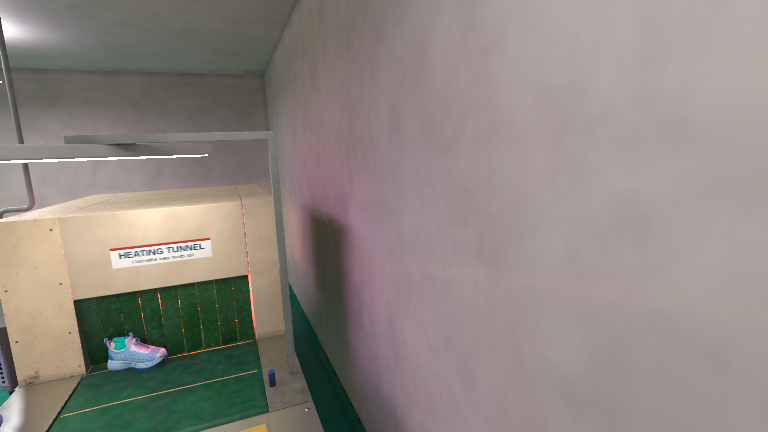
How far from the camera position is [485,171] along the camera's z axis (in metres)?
0.98

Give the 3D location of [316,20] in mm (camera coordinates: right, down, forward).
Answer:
(-409, -1184, 2379)

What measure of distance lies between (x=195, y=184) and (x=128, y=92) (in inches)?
51.03

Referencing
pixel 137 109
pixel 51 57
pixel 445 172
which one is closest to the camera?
pixel 445 172

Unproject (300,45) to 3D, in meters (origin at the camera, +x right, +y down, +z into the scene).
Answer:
(-0.614, -1.254, 2.889)

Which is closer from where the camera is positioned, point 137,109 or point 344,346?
point 344,346

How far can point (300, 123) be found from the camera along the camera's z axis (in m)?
3.20

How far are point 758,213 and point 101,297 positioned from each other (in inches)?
83.99

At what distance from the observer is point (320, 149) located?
262.8 centimetres

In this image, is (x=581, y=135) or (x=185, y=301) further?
(x=185, y=301)

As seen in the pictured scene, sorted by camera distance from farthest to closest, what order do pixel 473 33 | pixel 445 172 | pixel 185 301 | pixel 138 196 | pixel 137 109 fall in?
pixel 137 109 → pixel 138 196 → pixel 185 301 → pixel 445 172 → pixel 473 33

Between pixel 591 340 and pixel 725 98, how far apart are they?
44.7 cm

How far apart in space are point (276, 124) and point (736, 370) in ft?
15.16

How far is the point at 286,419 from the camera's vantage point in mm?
1365

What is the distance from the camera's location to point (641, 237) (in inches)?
24.38

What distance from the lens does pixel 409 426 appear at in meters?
1.63

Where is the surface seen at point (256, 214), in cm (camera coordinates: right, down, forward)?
(-61.8, -0.7, 190.4)

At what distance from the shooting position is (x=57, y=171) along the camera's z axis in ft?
14.94

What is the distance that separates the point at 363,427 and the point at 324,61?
7.071ft

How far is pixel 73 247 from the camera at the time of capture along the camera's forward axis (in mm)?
1648

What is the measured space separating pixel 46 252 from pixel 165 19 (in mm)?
2227

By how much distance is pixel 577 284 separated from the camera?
74.6 cm

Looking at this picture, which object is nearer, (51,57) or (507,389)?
(507,389)
